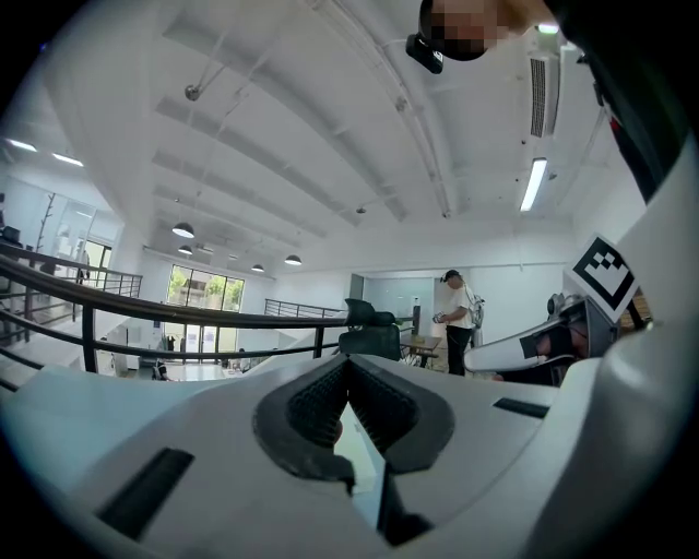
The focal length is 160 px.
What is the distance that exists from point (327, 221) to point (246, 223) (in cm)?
263.0

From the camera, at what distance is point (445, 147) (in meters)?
1.846

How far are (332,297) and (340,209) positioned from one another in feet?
9.039

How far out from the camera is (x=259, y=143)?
2302 mm

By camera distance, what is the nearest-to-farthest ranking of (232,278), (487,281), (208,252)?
(487,281) < (208,252) < (232,278)

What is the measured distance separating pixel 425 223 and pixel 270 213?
419.6cm

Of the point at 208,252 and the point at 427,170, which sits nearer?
the point at 427,170

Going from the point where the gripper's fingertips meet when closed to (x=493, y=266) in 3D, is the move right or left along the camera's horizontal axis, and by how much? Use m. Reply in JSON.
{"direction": "right", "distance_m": 3.083}

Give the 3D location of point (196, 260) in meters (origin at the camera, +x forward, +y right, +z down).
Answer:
(4.742, -5.449, -0.508)

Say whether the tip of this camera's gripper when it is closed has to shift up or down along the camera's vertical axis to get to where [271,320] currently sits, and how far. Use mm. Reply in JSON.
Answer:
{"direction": "down", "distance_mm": 231}

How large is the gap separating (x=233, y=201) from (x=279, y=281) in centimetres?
404.0

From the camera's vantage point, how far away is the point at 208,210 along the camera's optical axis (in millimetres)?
3763

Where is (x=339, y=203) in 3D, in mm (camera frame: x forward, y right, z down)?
(4124, -184, -1867)

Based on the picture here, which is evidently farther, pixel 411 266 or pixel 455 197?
pixel 411 266

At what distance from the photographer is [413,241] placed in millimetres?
4016

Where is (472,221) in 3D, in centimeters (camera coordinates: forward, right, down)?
(318.4, 294.0, -124.5)

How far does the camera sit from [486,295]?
2.788 meters

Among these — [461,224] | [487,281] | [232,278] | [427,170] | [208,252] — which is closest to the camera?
[427,170]

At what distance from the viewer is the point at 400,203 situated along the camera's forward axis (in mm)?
3748

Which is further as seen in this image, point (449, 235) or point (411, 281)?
point (411, 281)

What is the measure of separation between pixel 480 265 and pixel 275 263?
290.69 inches

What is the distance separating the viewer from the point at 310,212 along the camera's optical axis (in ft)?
14.917

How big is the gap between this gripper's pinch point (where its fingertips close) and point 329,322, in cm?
127.6

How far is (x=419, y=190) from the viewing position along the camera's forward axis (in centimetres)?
314.0

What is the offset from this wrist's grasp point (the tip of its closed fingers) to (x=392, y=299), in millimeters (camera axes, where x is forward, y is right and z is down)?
(5615, 1657, 856)

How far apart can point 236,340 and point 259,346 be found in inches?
44.09

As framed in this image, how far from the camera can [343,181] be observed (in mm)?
3322
